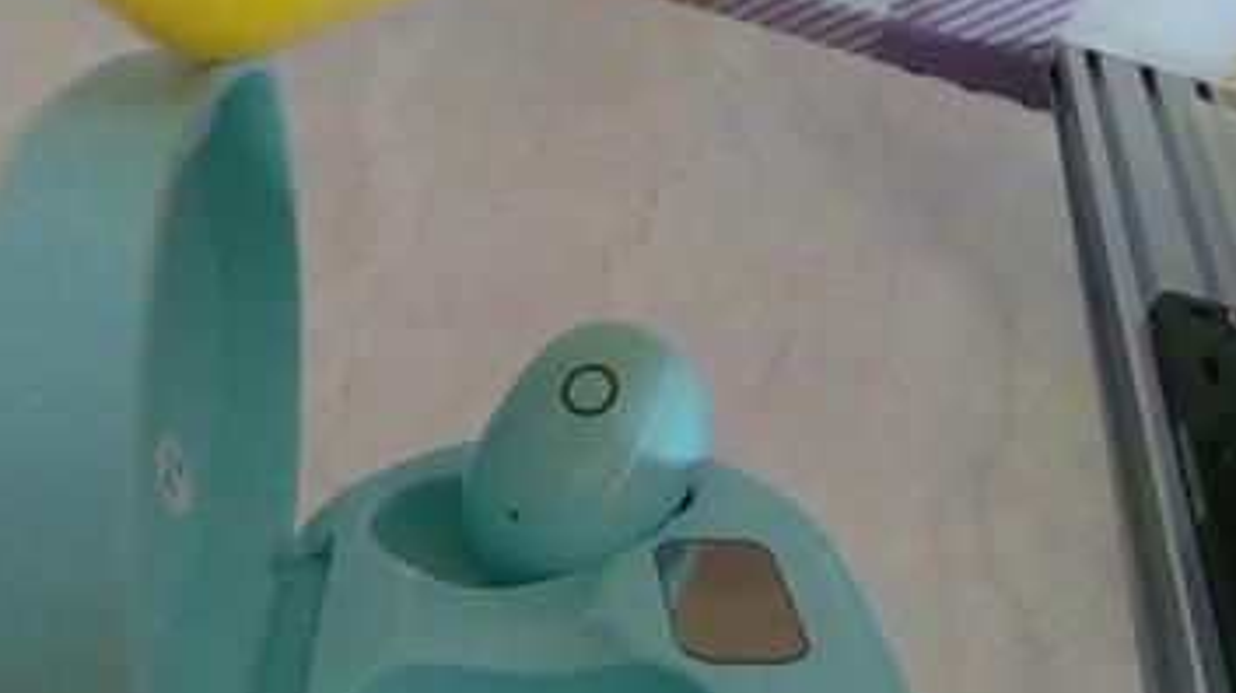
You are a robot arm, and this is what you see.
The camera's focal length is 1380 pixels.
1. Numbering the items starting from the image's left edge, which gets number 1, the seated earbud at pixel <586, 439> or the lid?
the lid
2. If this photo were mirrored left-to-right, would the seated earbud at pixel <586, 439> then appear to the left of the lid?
yes
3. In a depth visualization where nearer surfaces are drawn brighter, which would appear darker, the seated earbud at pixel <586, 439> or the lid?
the seated earbud
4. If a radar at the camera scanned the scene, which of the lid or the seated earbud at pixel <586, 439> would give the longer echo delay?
the seated earbud
